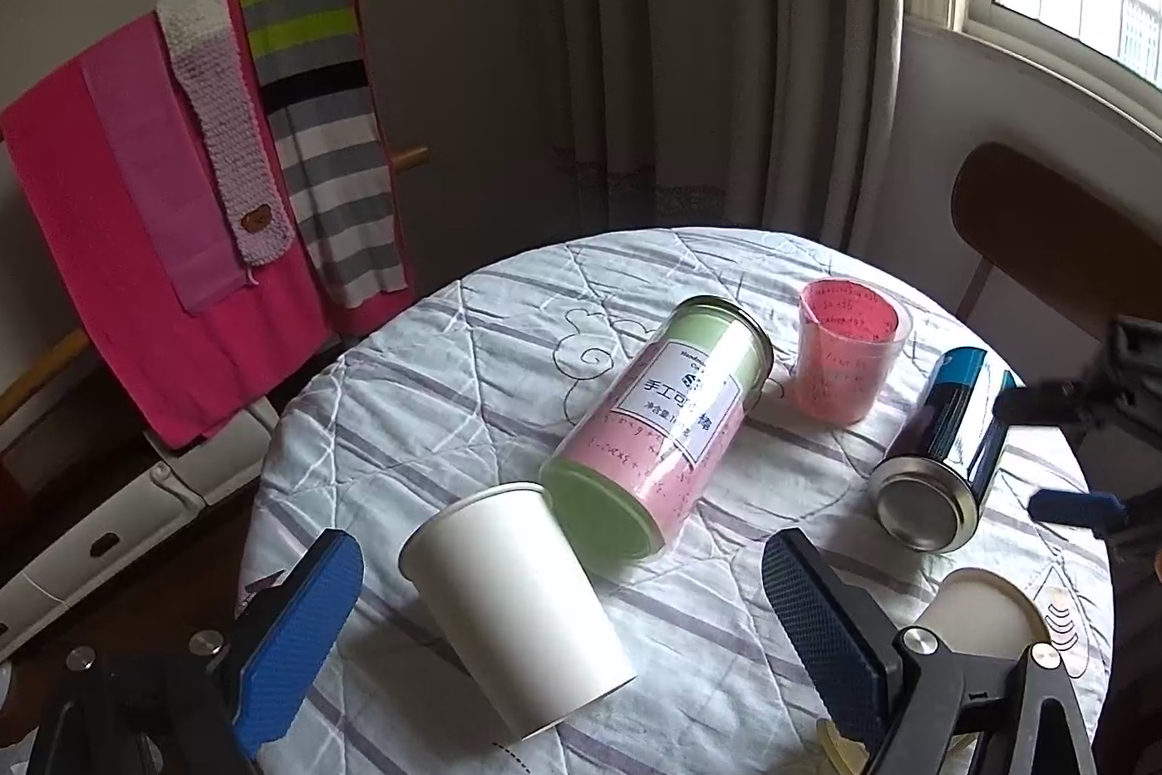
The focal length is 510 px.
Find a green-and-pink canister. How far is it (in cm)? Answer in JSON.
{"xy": [662, 431], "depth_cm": 20.8}
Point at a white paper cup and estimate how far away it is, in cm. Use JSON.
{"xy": [517, 607], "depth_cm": 16.6}
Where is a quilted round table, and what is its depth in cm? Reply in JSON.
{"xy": [487, 358], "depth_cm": 33.8}
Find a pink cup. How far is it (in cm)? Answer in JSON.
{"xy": [844, 358], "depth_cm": 24.0}
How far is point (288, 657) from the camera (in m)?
0.074
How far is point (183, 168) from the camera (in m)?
0.631
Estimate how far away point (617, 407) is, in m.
0.220
